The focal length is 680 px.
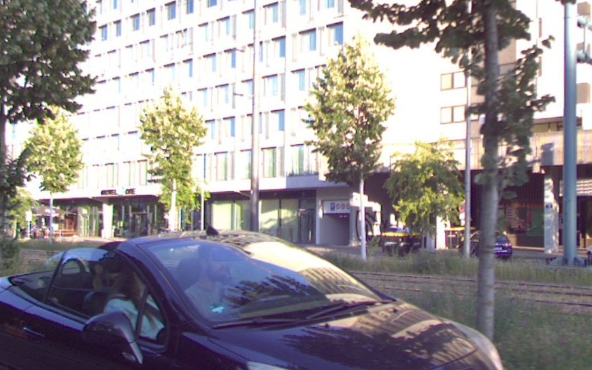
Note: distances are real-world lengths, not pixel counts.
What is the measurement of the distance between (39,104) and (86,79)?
1.06m

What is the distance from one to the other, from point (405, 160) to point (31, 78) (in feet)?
88.3

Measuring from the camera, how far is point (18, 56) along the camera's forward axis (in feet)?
38.4

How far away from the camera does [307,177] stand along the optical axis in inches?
1998

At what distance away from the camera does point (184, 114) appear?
1103 inches

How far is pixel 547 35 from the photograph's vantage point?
5.86 meters

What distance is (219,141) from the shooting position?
58.1 metres

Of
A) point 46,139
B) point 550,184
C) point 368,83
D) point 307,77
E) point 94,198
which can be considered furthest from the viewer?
point 94,198

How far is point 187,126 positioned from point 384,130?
1030 cm

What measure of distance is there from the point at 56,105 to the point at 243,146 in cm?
4266

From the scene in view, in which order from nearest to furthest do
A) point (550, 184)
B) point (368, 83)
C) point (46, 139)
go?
point (368, 83)
point (46, 139)
point (550, 184)

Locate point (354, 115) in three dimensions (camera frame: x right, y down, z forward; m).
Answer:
(1.88, -2.17, 21.67)

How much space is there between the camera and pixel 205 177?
5887 centimetres

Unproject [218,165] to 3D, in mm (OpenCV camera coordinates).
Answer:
(-6513, -1612, 58789)

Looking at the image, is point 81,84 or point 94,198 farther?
point 94,198

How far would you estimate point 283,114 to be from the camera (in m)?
52.6

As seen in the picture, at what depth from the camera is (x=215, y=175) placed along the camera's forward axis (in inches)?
2303

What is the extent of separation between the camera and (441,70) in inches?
2231

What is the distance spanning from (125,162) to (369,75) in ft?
165

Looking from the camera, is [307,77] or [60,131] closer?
[60,131]

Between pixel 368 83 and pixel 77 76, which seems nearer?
pixel 77 76

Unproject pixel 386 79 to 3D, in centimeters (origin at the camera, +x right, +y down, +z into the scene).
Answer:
(285, -320, 2115)

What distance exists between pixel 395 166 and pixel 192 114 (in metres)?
12.2
